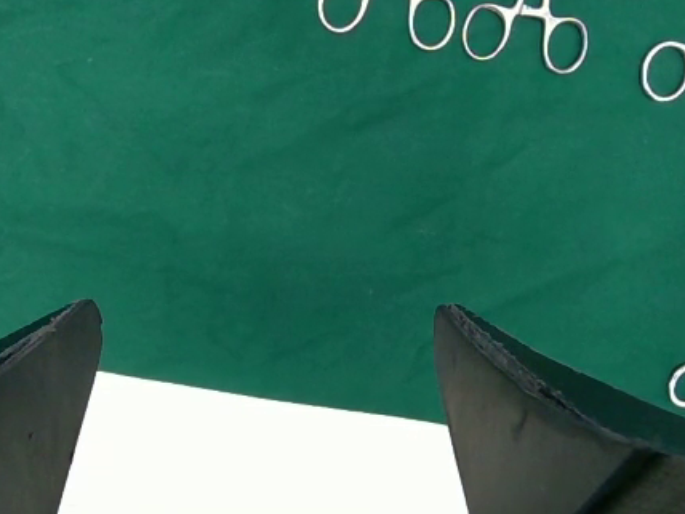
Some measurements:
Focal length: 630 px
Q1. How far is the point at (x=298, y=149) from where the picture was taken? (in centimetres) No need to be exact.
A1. It's about 33 cm away.

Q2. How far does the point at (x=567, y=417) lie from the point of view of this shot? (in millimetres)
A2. Looks like 84 mm.

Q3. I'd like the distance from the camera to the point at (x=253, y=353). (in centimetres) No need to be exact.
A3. 35 cm from the camera.

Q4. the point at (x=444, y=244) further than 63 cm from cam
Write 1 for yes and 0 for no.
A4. 0

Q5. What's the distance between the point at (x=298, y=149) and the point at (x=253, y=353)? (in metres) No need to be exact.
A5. ~0.12 m

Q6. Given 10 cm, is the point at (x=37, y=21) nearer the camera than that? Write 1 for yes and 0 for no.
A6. 0

